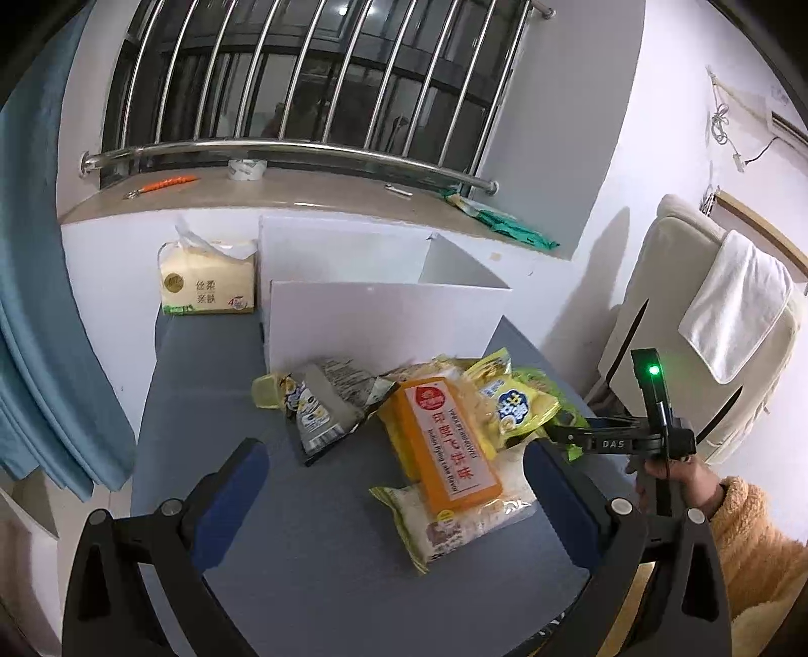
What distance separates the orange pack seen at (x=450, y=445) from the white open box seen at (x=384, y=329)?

0.137 m

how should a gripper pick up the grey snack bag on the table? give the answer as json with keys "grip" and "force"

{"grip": "pinch the bag across its middle", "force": "gentle, so the contents don't get crushed"}

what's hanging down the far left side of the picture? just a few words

a blue curtain

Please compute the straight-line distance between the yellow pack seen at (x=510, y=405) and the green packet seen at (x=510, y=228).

0.550 m

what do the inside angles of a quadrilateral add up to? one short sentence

they add up to 360 degrees.

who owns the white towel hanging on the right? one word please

unknown

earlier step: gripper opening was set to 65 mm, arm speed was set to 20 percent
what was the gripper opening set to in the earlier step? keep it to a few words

65 mm

